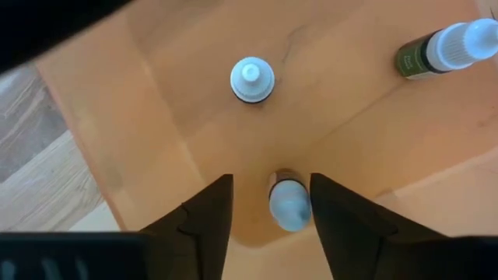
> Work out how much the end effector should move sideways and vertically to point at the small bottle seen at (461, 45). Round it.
7 cm right, 6 cm up.
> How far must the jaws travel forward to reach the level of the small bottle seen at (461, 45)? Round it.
1 cm.
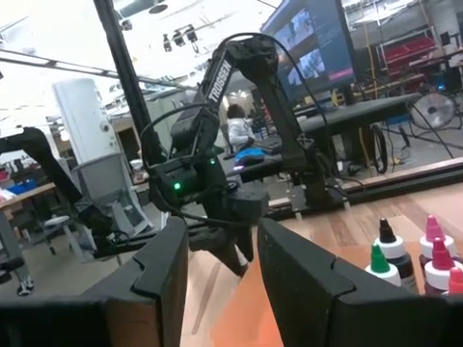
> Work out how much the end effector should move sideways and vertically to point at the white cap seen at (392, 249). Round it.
20 cm right, 13 cm down.
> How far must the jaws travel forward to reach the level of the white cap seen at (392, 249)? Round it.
18 cm.
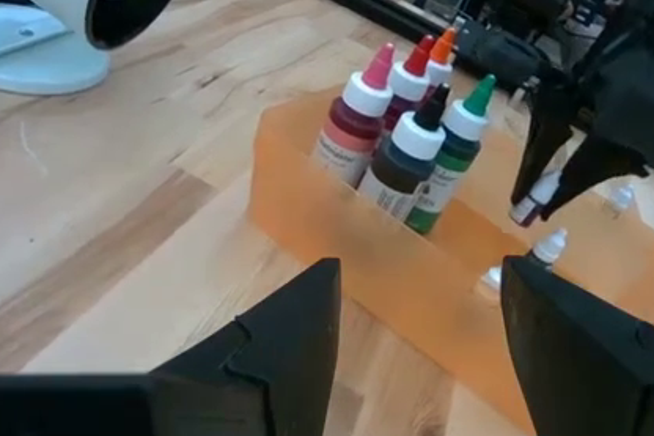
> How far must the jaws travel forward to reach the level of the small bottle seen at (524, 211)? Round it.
25 cm.
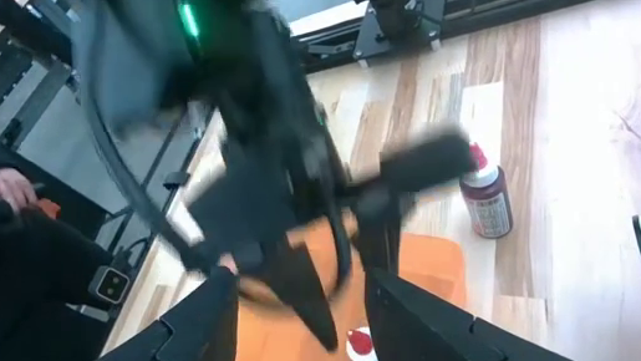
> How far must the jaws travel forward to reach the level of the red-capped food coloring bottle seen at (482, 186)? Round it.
22 cm.
